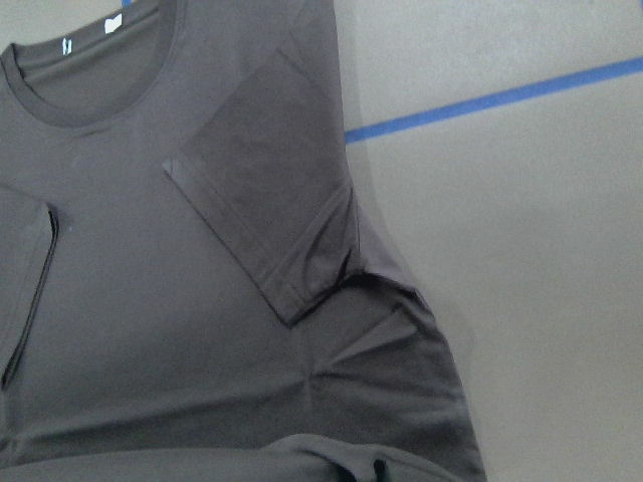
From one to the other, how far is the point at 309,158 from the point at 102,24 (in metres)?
0.24

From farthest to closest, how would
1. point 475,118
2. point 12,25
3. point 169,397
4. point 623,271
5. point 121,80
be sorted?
point 12,25 > point 121,80 > point 169,397 > point 475,118 > point 623,271

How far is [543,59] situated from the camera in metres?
0.33

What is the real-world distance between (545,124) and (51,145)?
0.42 meters

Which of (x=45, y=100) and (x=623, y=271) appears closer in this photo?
(x=623, y=271)

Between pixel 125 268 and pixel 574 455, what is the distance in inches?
14.12

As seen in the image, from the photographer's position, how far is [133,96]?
0.41m

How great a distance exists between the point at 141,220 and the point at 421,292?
0.24 meters

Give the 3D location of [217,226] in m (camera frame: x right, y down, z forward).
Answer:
(-0.085, -0.011, 0.376)

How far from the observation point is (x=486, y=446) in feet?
1.02

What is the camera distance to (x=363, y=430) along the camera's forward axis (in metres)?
0.33

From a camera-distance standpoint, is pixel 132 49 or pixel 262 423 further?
pixel 132 49

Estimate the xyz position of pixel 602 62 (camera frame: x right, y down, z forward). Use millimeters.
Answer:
(190, -120, 314)

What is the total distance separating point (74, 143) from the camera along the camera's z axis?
1.388 ft

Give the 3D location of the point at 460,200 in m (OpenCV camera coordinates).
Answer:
(0.098, -0.028, 0.331)

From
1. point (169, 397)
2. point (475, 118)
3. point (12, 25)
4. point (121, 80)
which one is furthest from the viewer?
point (12, 25)

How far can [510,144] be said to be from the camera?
12.81 inches

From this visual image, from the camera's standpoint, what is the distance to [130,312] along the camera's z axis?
15.14 inches

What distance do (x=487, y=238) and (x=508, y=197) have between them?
0.105ft

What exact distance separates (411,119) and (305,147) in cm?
8.3

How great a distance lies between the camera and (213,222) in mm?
377

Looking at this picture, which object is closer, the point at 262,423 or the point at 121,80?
the point at 262,423

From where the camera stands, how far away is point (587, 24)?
31.9 cm
